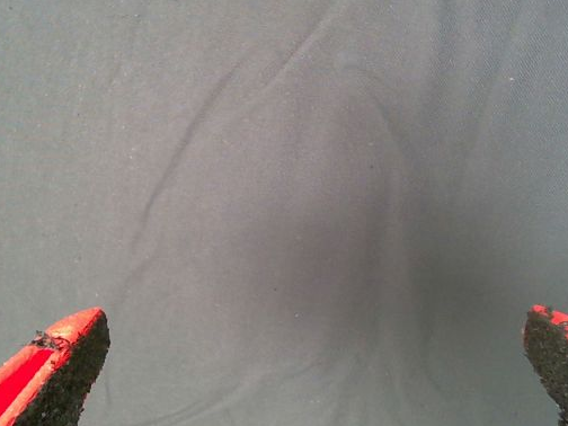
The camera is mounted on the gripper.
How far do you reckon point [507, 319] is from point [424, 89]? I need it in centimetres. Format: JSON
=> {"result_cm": 14.8}
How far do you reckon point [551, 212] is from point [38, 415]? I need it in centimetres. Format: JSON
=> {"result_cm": 26.4}
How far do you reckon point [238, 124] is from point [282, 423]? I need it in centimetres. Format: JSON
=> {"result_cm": 19.2}
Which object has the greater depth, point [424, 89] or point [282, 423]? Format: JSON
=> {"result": "point [282, 423]"}
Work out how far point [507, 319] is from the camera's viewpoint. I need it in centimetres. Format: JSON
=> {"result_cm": 26.3}
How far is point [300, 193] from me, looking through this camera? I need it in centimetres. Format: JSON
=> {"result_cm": 24.0}
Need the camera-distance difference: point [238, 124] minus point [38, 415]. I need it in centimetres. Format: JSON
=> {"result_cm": 16.0}
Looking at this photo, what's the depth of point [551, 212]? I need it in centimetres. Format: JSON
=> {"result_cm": 24.6}
